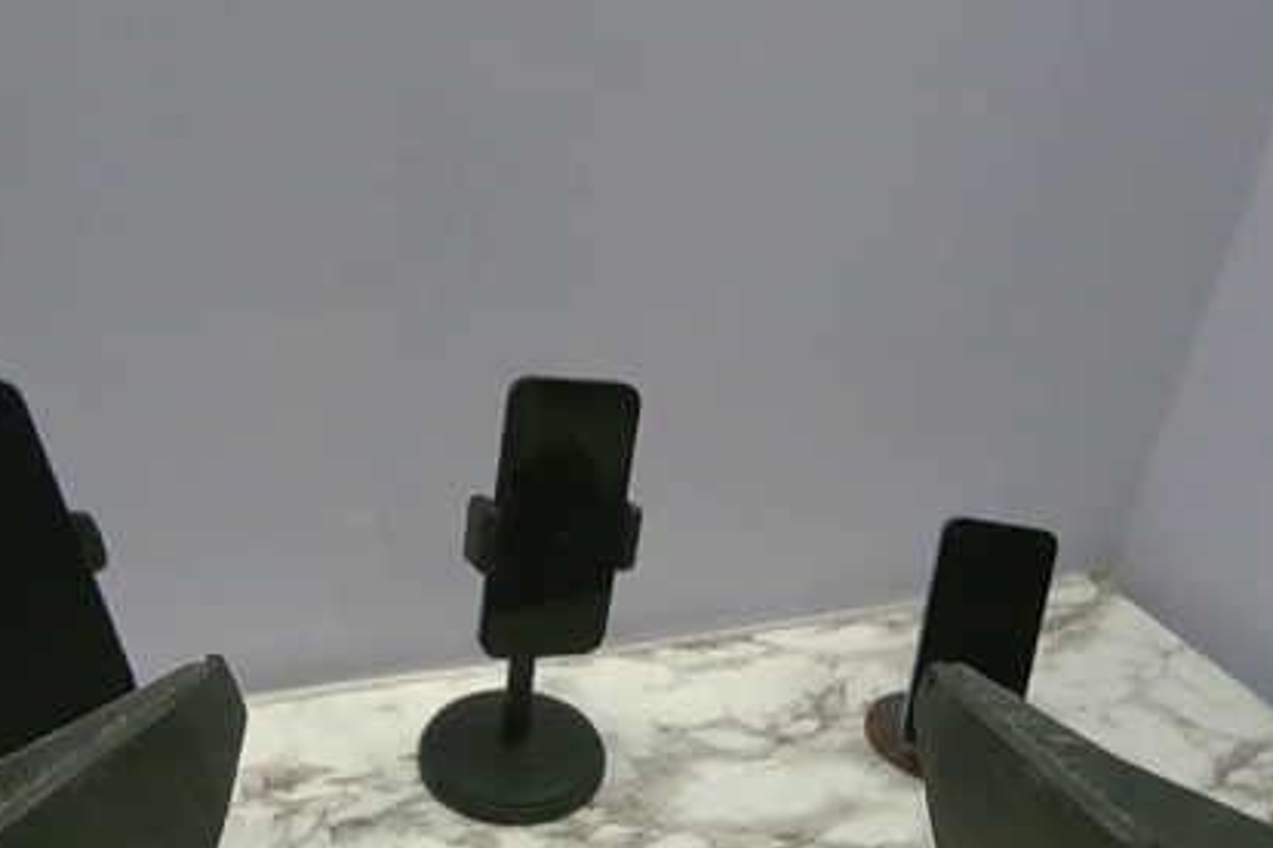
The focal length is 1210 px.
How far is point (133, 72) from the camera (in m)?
0.572
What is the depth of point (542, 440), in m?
0.588
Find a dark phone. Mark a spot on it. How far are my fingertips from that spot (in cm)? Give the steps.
Where the fingertips would meet: at (574, 698), depth ≈ 14.9 cm
Dark phone: at (997, 569), depth ≈ 72.1 cm
Ahead = object depth - fingertip depth = 72.1 - 14.9 = 57.2 cm
Right of the fingertips ≈ 22.9 cm
Down from the fingertips ≈ -0.5 cm
Total distance = sqrt(ahead^2 + right^2 + down^2) = sqrt(57.2^2 + 22.9^2 + (-0.5)^2) = 61.6 cm
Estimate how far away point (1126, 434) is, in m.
0.983
